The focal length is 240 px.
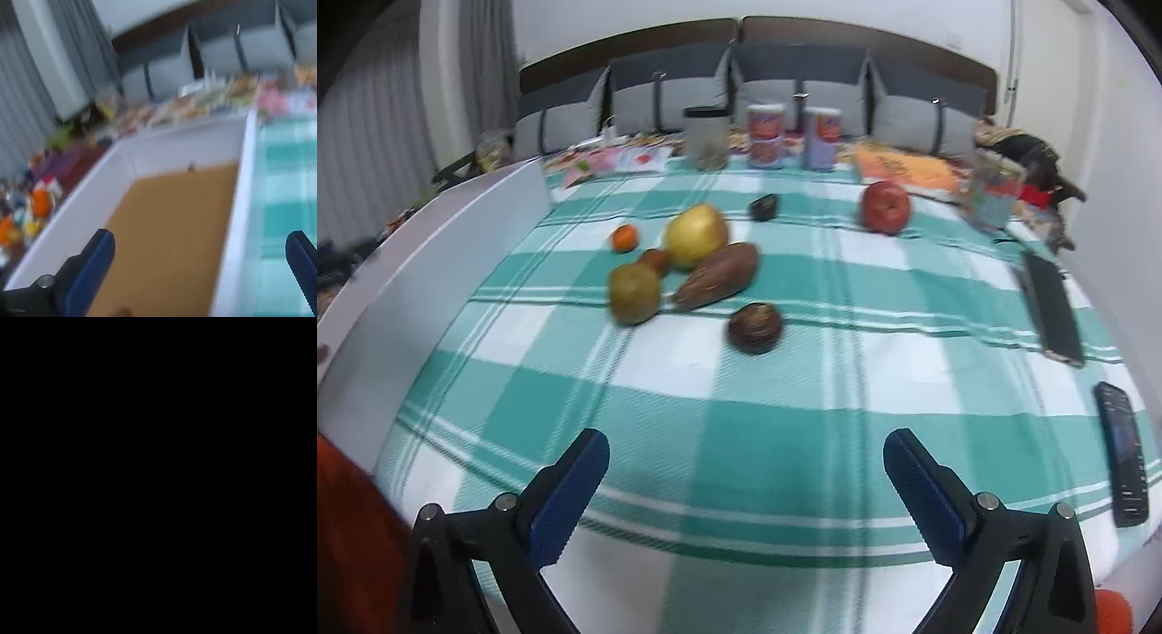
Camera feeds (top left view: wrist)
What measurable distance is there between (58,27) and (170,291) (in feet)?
6.446

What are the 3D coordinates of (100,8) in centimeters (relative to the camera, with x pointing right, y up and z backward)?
(-53.8, 125.4, -167.8)

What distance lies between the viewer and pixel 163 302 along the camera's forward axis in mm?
260

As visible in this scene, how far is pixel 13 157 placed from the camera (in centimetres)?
257.8

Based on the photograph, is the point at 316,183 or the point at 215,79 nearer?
the point at 316,183

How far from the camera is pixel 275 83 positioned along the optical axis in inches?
38.20

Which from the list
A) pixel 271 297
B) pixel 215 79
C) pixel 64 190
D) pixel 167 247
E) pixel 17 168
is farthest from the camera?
pixel 17 168

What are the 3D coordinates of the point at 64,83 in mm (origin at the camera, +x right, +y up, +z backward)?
(-750, 580, -1689)

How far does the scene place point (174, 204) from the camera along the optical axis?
419 millimetres

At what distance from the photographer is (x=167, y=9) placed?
4.635ft

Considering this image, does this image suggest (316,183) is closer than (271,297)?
No

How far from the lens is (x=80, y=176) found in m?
0.967

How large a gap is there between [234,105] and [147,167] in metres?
0.555

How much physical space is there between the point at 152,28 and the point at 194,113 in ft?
2.993

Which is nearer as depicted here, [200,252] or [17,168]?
[200,252]

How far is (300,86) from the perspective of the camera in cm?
83.0

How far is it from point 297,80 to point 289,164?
732 mm

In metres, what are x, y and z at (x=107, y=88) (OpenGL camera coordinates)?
(-0.368, 0.484, -1.579)

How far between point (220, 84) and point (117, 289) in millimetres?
1200

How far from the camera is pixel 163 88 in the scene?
1.463 m

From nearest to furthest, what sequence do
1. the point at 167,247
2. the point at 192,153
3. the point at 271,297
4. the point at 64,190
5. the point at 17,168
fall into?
the point at 271,297
the point at 167,247
the point at 192,153
the point at 64,190
the point at 17,168

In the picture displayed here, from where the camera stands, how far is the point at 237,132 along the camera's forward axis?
0.415m

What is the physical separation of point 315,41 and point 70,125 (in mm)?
1543
